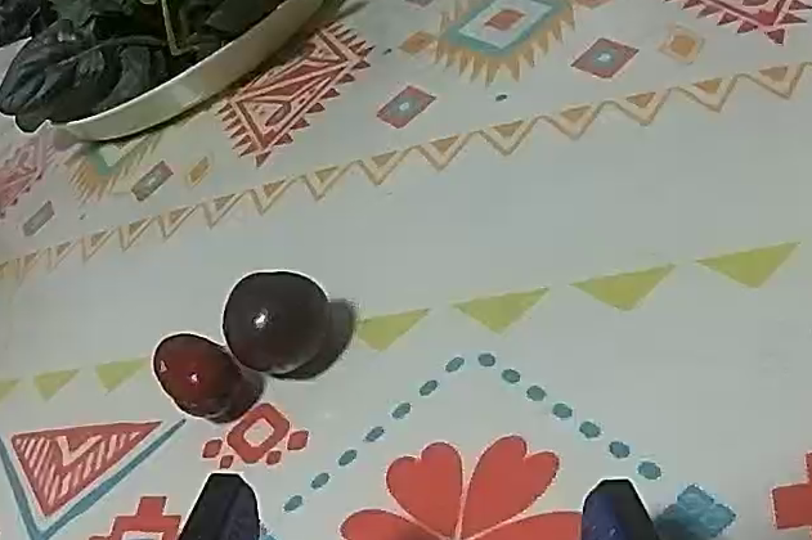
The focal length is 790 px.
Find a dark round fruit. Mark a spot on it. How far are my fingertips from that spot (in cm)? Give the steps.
Where the fingertips would meet: pixel (422, 509), depth ≈ 12.9 cm
Dark round fruit: pixel (273, 323), depth ≈ 19.2 cm
Forward = object depth - fingertip depth = 19.2 - 12.9 = 6.3 cm
Right of the fingertips ≈ -3.6 cm
Down from the fingertips ≈ -2.9 cm
Distance = √(forward² + right² + down²) = √(6.3² + (-3.6)² + (-2.9)²) = 7.8 cm
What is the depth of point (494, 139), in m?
0.240
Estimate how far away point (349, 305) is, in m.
0.215
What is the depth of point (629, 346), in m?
0.171
